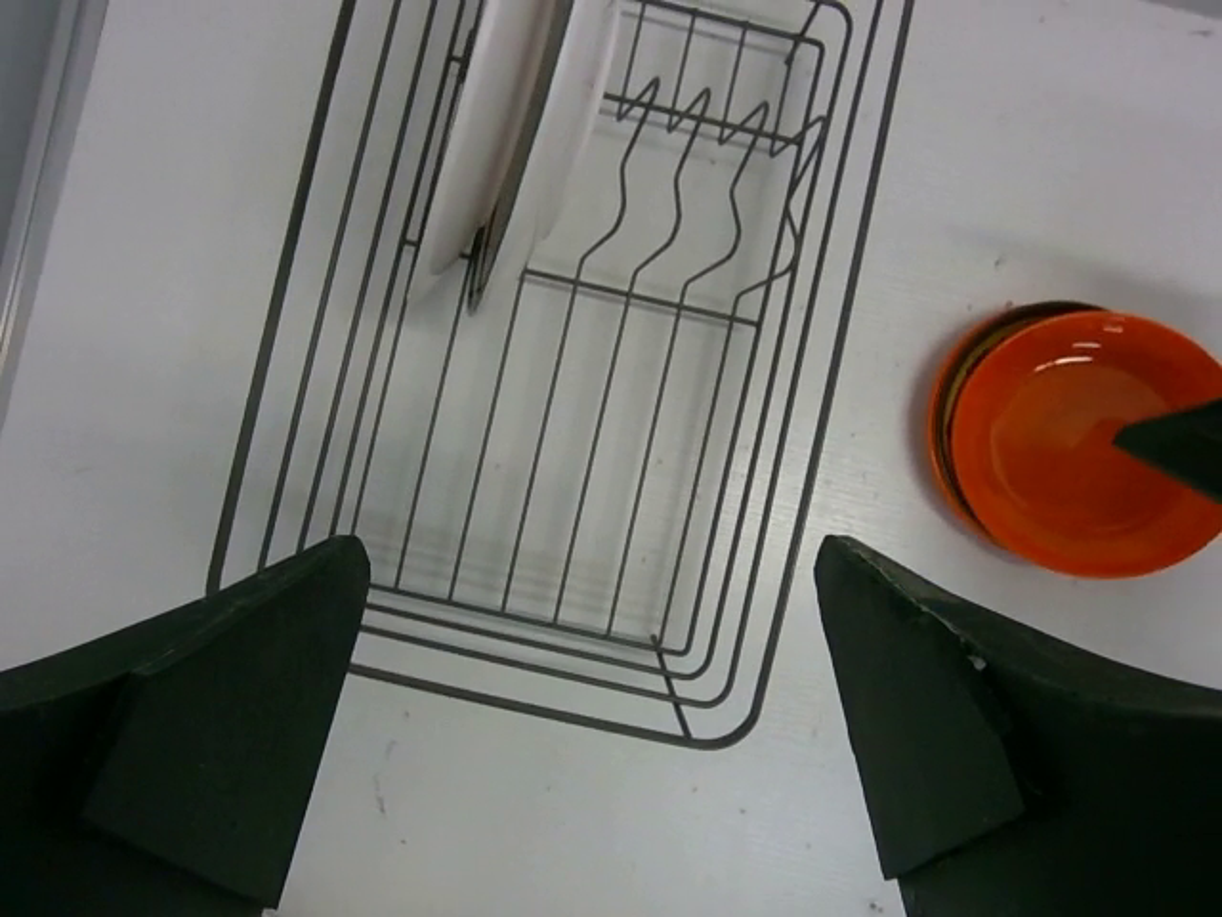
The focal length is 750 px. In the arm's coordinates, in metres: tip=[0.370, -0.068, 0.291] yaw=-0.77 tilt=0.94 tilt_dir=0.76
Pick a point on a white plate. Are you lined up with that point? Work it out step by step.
White plate: at (503, 67)
Spot straight below the gripper: (580, 525)
Gap right in the picture ≈ -0.026 m
Gap up in the picture ≈ 0.157 m
Picture right, in the arm's axes = (cos(yaw), sin(yaw)) = (cos(-0.77), sin(-0.77)) = (0.718, -0.696)
Picture up, in the arm's axes = (-sin(yaw), cos(yaw)) = (0.696, 0.718)
Move = gap right × picture right + gap up × picture up = -0.026 × (0.718, -0.696) + 0.157 × (0.696, 0.718) = (0.091, 0.131) m
Goal = tip + move = (0.370, -0.068) + (0.091, 0.131) = (0.461, 0.063) m
Length of the move = √(0.091² + 0.131²) = 0.160 m
Lined up (within 0.02 m)? 0.160 ≥ 0.02, so no
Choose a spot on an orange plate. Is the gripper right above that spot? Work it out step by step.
Orange plate: at (1054, 491)
Spot straight below the gripper: (580, 525)
Gap right in the picture ≈ 0.277 m
Gap up in the picture ≈ 0.017 m
Picture right, in the arm's axes = (cos(yaw), sin(yaw)) = (cos(-0.77), sin(-0.77)) = (0.718, -0.696)
Picture up, in the arm's axes = (-sin(yaw), cos(yaw)) = (0.696, 0.718)
Move = gap right × picture right + gap up × picture up = 0.277 × (0.718, -0.696) + 0.017 × (0.696, 0.718) = (0.211, -0.181) m
Goal = tip + move = (0.370, -0.068) + (0.211, -0.181) = (0.581, -0.249) m
Length of the move = √(0.211² + (-0.181)²) = 0.278 m
Lined up (within 0.02 m)? 0.278 ≥ 0.02, so no
